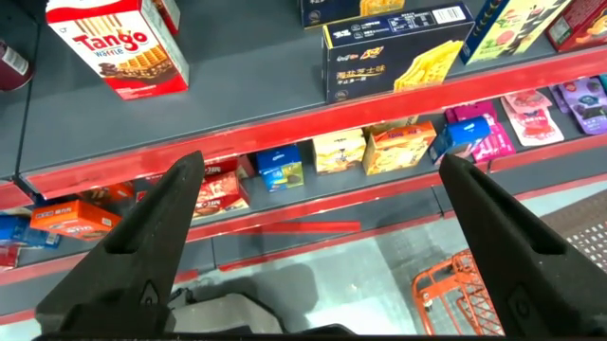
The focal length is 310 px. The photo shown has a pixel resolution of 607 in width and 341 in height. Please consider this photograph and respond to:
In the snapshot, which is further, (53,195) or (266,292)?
(266,292)

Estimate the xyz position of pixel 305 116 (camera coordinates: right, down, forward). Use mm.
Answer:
(6, -68, 407)

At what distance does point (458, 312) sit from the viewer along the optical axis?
106.0 cm

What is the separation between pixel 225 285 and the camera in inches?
47.30

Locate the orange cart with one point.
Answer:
[465, 290]

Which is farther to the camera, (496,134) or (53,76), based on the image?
(496,134)

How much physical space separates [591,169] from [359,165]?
84.7 cm

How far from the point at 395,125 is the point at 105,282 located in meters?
0.67

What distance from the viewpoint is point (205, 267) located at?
110.1cm

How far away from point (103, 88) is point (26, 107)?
0.11 meters

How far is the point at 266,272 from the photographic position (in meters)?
1.20

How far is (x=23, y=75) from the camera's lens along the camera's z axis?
16.99 inches

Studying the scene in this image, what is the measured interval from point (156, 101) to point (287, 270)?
0.92m

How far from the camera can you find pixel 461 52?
1.353 feet

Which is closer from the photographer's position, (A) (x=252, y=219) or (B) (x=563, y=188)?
(A) (x=252, y=219)

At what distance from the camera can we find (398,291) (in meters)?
1.13

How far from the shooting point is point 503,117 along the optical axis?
817 millimetres

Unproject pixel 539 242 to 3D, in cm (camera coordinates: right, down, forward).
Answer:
(6.4, 2.0, 8.3)
